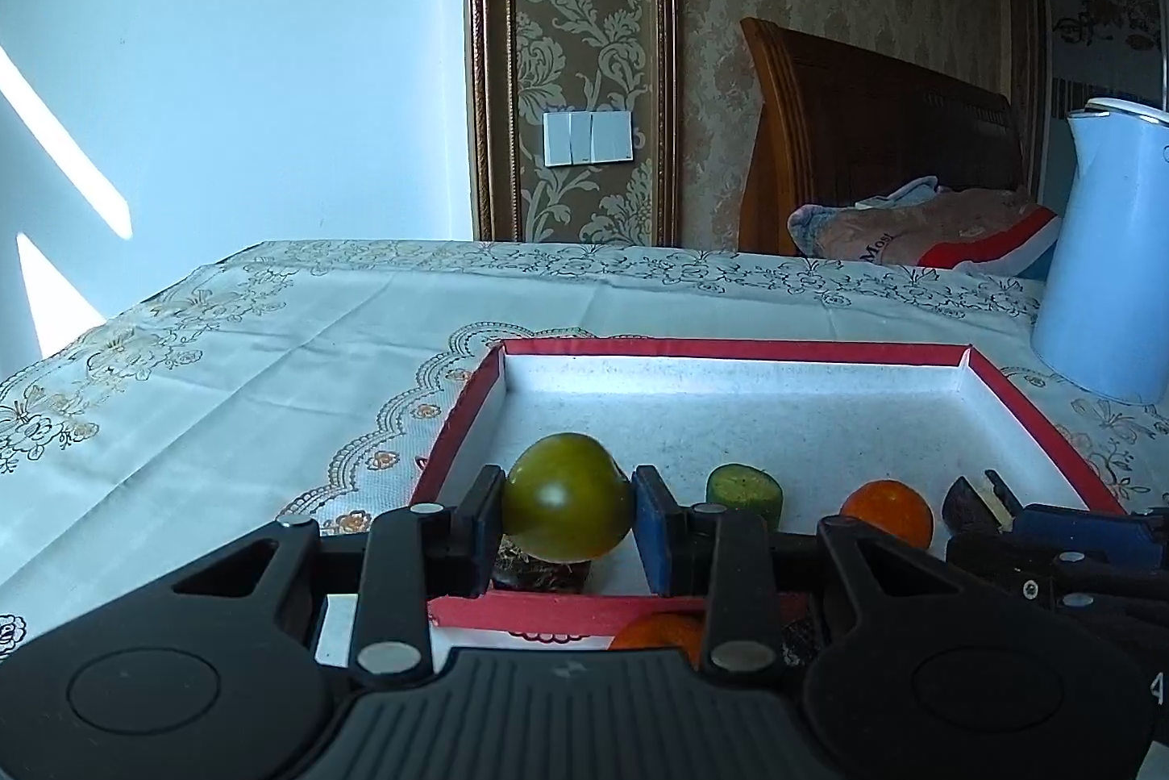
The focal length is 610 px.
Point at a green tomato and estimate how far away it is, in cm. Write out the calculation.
Pixel: (567, 498)
Opposite edges: (567, 433), (567, 562)
Span in pixels = 562 - 433 = 129 px
Real span ~ 3.1 cm
Depth = focal length * real span / span in pixels = 610 * 3.1 / 129 = 14.7 cm
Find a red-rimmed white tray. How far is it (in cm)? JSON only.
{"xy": [822, 415], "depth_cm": 33.5}
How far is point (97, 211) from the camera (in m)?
0.69
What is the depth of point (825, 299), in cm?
52.4
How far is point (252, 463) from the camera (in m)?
0.30
